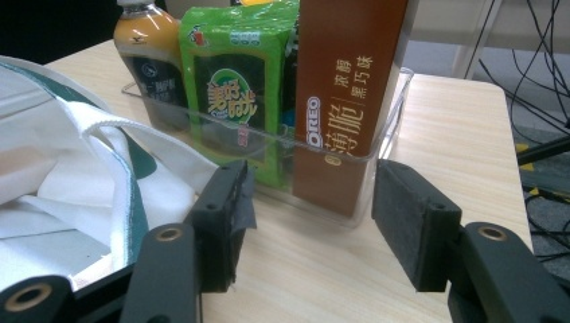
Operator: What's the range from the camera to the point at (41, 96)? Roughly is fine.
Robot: Looks like 19 cm.
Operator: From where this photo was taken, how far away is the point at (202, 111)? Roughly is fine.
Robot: The camera is 28 cm from the point at (202, 111).
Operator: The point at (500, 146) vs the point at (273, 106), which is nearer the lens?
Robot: The point at (273, 106), I think.
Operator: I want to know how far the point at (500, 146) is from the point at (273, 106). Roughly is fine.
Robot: About 26 cm, straight-line.
